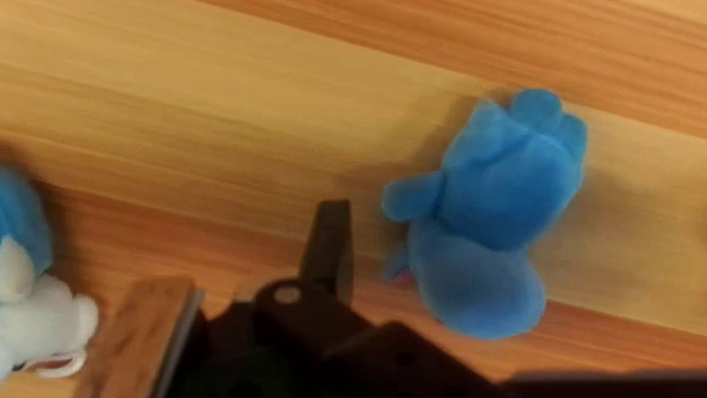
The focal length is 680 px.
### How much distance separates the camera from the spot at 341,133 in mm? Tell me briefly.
197 mm.

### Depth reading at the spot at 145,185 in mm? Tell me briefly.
206 mm or so.

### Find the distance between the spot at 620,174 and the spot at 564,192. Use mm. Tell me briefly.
Estimated: 31 mm.

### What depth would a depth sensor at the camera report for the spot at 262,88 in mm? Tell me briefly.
Depth: 194 mm.

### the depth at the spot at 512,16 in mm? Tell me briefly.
I'd estimate 182 mm.

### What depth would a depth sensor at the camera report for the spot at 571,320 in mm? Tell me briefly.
About 212 mm.

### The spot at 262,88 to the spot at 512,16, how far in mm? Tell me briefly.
They're about 73 mm apart.

